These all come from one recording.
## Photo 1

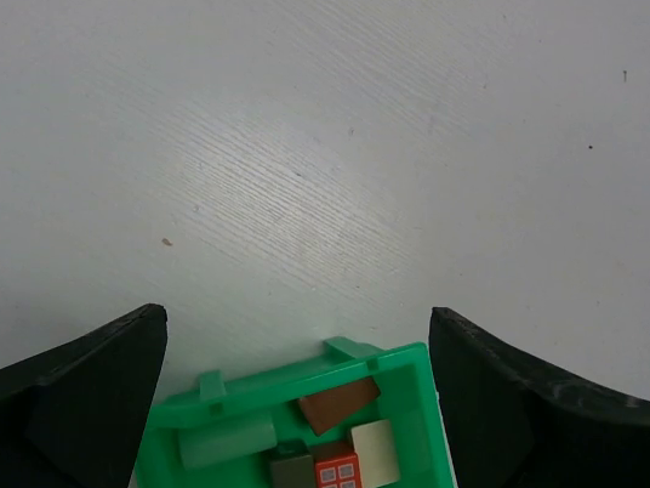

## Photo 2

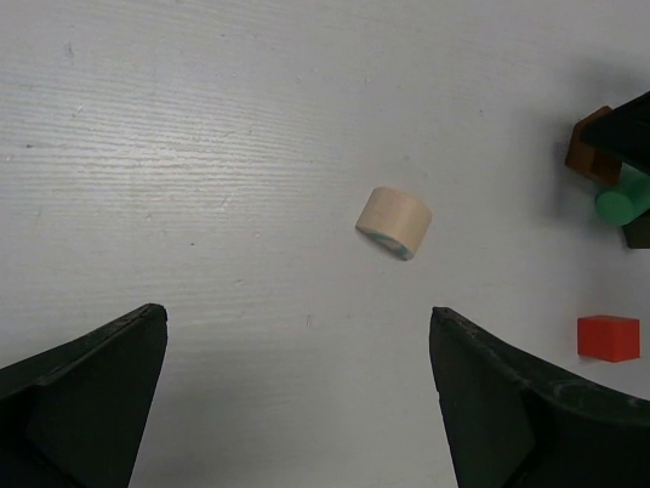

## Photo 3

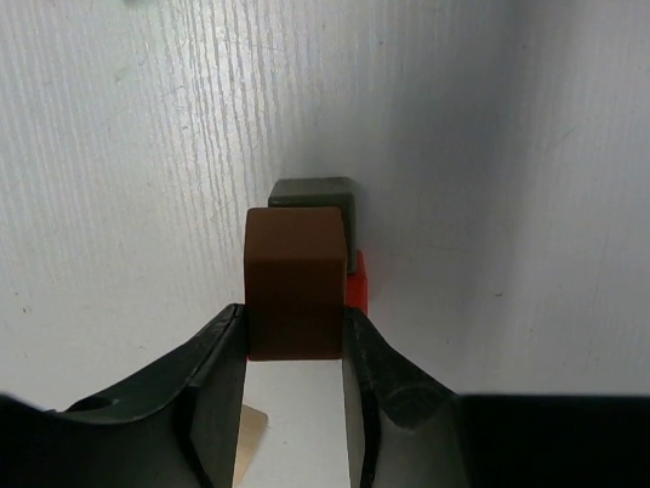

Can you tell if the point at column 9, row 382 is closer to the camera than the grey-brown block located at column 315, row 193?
no
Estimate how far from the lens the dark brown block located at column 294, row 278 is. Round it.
about 5 inches
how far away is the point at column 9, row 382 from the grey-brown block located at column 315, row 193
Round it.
about 7 inches
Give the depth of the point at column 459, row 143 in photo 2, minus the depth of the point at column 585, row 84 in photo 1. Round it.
-3 inches
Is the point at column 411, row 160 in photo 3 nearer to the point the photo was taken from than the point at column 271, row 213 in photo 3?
no
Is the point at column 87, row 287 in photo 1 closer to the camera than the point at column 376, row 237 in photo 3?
no
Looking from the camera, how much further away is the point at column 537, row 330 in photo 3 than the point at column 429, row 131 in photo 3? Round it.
about 1 inch
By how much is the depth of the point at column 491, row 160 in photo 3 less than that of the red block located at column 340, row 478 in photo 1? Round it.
5 inches
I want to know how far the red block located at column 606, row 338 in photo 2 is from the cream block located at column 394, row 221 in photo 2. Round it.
about 8 inches
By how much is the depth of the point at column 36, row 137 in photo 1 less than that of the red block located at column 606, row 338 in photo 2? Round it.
2 inches
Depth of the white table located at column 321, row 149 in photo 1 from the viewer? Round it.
about 14 inches
